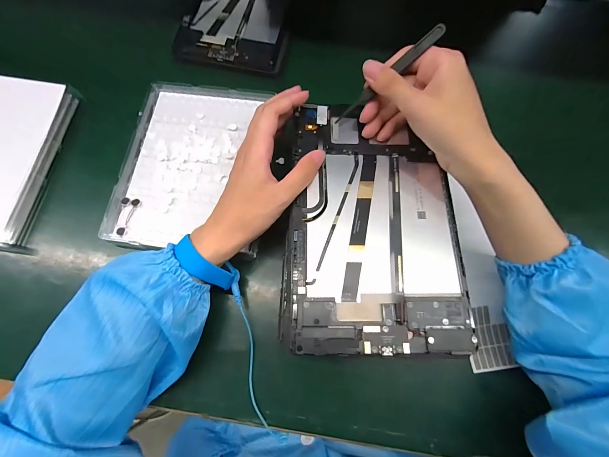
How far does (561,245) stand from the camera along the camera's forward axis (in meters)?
0.23

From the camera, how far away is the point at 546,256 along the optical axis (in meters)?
0.23

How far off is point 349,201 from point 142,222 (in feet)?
0.77

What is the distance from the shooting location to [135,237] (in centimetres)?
31.5

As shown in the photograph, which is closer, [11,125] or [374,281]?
[374,281]

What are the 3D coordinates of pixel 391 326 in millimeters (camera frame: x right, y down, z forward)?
(70, 78, 227)

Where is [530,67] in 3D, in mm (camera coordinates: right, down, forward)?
(610, -433, 764)

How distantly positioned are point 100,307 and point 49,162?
232 mm

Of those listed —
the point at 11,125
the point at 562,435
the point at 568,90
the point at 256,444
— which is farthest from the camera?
the point at 568,90

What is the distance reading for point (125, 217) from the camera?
321 mm

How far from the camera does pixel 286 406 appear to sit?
0.28m

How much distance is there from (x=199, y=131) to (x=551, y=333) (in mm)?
408

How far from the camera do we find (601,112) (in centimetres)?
64.7

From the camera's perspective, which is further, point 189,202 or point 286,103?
point 189,202

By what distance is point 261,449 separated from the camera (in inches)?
14.67

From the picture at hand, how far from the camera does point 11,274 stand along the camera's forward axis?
315 mm

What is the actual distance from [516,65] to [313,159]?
87.8 cm

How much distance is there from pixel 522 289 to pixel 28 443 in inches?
15.90

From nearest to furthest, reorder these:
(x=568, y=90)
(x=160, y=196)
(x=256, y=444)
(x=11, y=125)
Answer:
(x=160, y=196) → (x=256, y=444) → (x=11, y=125) → (x=568, y=90)

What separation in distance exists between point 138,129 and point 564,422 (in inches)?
19.99

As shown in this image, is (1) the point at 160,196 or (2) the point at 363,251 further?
(1) the point at 160,196

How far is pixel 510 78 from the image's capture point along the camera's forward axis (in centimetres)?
81.2

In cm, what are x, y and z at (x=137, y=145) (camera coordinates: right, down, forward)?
(-20.4, -10.1, 34.7)
